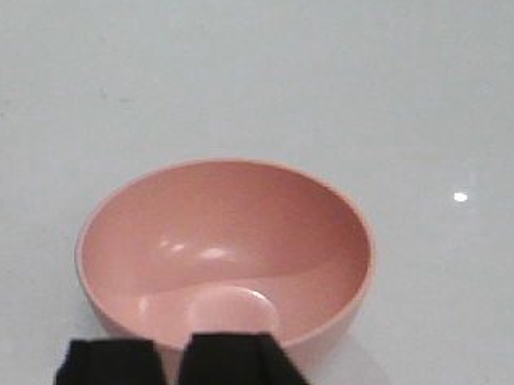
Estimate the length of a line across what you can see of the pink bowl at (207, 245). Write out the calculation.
Actual span ≈ 13.0 cm
Edges: (76, 255), (372, 267)
Span in pixels = √((372 − 76)² + (267 − 255)²) = 296 px
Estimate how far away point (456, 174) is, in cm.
48.6
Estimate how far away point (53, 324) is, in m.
0.405
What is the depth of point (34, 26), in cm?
70.4
